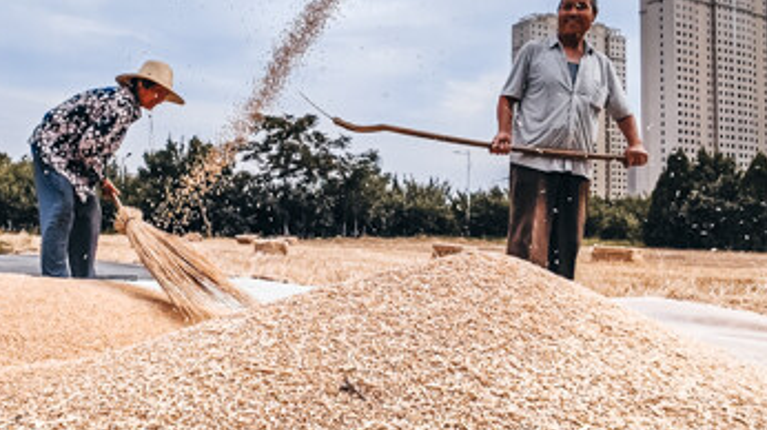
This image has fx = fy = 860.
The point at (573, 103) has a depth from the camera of four hundred forty-seven centimetres.
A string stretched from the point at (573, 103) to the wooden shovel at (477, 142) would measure fifty-three centimetres.
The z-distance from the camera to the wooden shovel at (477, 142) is four hundred forty-nine centimetres.
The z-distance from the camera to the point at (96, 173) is five hundred thirty centimetres.
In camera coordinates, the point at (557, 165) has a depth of four hundred forty-nine centimetres.
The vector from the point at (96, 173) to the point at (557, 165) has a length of two hundred sixty-eight centimetres.
